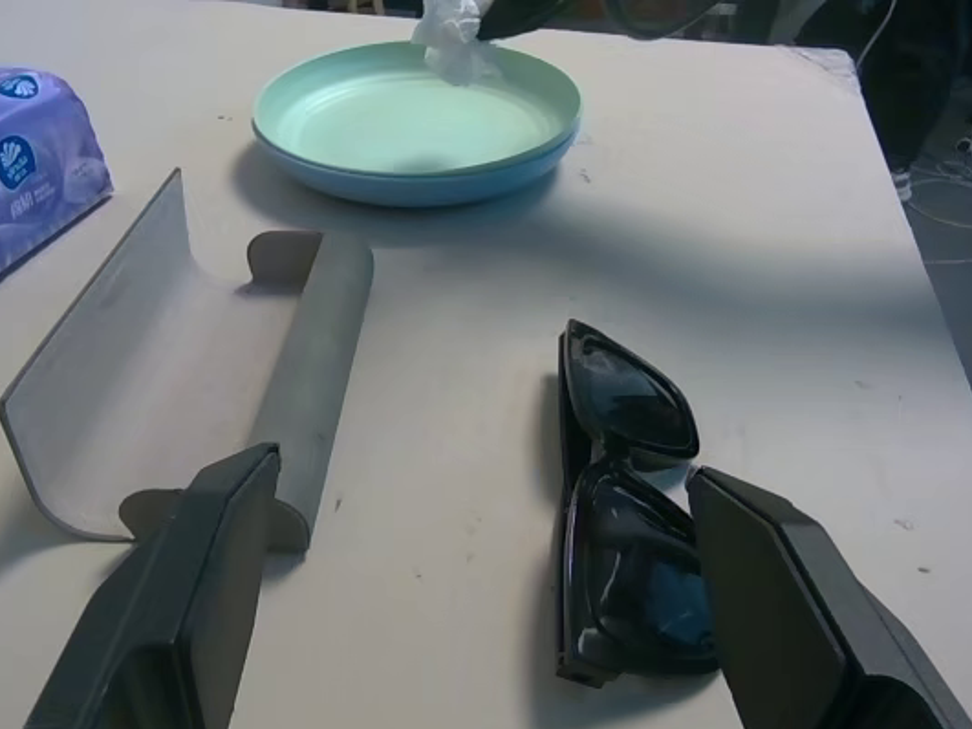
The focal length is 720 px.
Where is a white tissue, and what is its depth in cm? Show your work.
Position in the image: (456, 55)
Edge pixels: (414, 43), (484, 43)
Span in pixels = 484 − 414 = 70 px
True span ≈ 3.6 cm
Depth = focal length × true span / span in pixels = 720 × 3.6 / 70 = 37.0 cm
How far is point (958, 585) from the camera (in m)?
0.225
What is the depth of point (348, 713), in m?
0.197
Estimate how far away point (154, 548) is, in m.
0.092
